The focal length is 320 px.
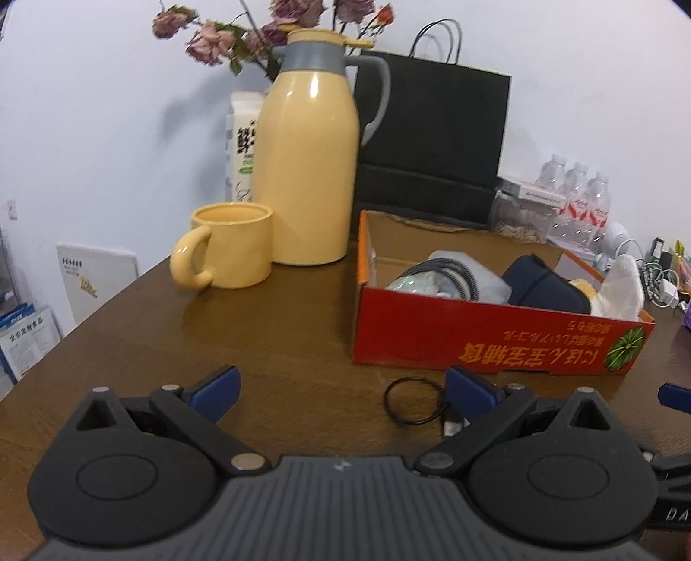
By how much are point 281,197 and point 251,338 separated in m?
0.18

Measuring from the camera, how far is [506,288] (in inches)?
12.44

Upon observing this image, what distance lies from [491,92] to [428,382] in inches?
17.88

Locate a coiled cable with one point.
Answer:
(441, 268)

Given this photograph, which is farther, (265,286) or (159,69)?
(159,69)

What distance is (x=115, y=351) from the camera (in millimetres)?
225

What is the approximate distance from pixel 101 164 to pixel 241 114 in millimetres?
570

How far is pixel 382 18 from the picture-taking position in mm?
299

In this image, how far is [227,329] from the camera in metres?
0.28

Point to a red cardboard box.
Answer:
(497, 341)

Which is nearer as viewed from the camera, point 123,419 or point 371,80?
point 123,419

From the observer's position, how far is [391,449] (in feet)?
0.60

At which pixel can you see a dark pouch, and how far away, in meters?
(549,285), 0.277 meters

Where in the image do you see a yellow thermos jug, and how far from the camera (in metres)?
[309, 173], 0.368 metres

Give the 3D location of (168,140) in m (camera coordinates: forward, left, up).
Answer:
(0.614, 0.407, 0.345)

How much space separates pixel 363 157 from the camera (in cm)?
49.4

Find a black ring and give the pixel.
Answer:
[413,401]

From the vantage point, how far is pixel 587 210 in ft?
1.69

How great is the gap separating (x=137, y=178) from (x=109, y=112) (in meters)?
0.22

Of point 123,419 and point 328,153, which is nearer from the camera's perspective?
point 123,419

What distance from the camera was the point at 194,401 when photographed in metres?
0.10

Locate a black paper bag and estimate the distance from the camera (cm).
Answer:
(432, 138), 46.5 cm

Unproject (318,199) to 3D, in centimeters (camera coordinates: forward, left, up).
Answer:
(38.5, 3.1, 10.9)
